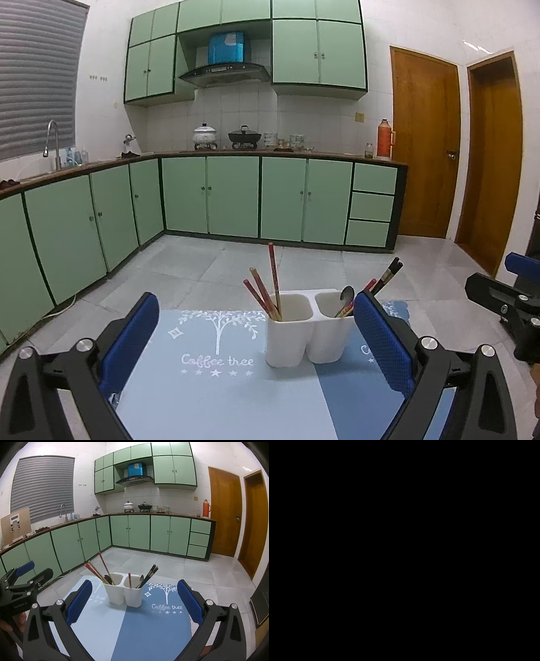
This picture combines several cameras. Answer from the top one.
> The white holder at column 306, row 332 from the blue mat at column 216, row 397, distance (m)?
0.18 m.
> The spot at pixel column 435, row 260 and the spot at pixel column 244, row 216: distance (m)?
1.80 m.
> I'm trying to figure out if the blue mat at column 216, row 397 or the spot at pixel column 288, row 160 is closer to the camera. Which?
The blue mat at column 216, row 397.
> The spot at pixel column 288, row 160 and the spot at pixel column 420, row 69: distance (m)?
1.87 m.
